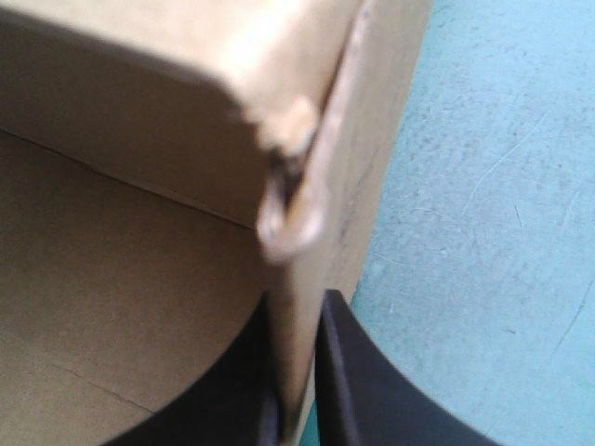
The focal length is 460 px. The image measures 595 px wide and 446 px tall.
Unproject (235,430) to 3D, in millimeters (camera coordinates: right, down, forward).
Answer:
(-8, 30, 61)

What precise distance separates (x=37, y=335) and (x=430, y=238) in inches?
8.28

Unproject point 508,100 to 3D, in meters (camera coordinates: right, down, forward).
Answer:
(0.135, -0.064, 0.296)

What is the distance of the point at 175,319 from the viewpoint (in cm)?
23.2

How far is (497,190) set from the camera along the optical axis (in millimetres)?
263

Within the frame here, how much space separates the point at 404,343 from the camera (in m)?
0.223

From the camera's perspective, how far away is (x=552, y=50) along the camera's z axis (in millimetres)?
315

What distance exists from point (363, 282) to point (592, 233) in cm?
12.4

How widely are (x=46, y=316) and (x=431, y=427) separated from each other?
22.9 centimetres

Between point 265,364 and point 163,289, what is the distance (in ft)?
0.554

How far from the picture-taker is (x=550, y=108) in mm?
290

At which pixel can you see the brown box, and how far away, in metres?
(140,308), 0.235 metres

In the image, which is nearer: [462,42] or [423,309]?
[423,309]

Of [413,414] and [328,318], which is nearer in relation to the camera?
[413,414]

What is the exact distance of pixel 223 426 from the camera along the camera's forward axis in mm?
63

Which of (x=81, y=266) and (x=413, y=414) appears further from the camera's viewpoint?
(x=81, y=266)

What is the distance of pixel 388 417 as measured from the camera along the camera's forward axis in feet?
0.219

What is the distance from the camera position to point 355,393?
0.074m
